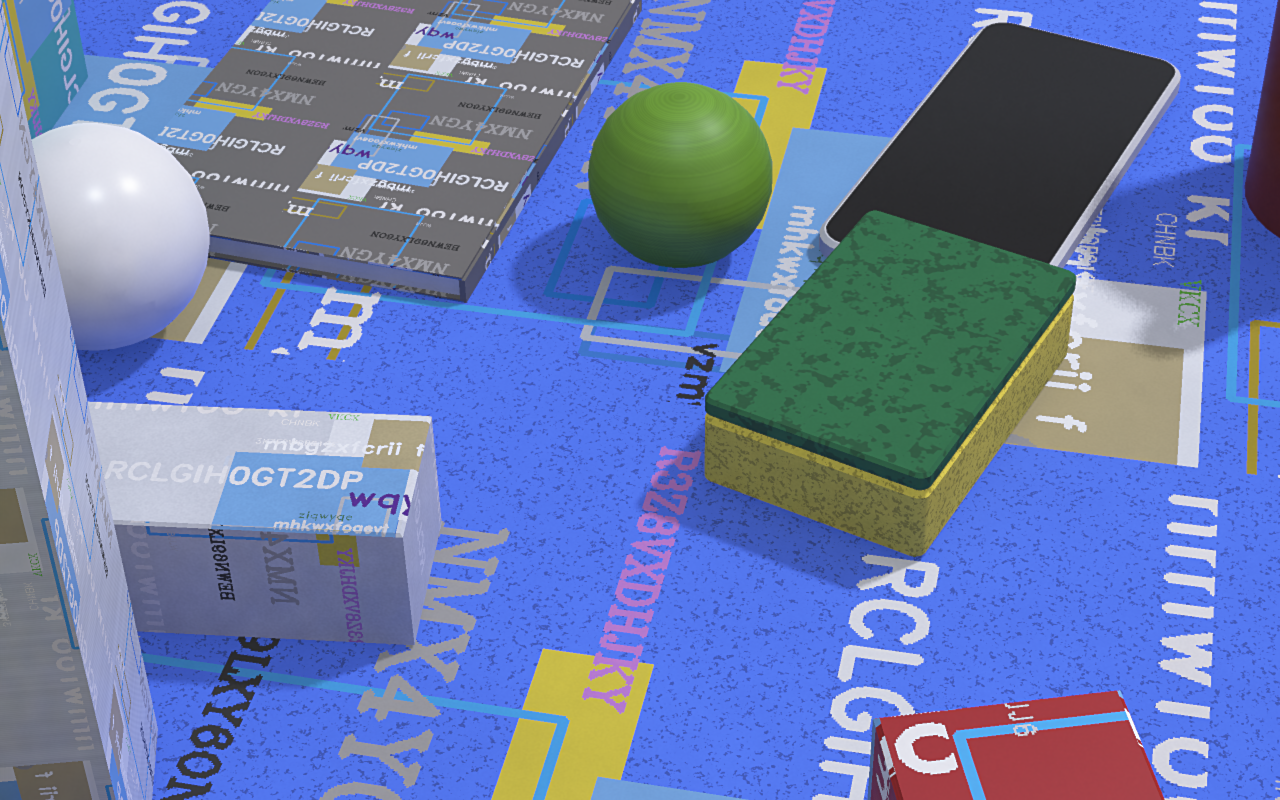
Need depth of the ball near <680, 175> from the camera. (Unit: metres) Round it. 0.69
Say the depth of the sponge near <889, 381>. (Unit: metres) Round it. 0.64
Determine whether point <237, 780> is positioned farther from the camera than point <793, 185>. Nope
